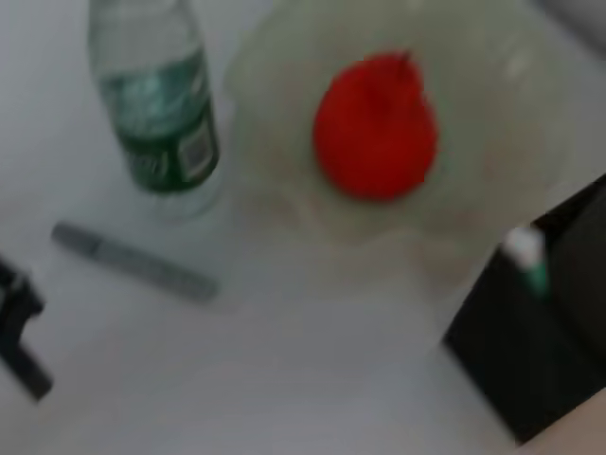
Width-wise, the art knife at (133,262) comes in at 2 cm.
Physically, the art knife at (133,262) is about 11 cm in length.
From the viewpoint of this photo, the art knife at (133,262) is 37 cm away.
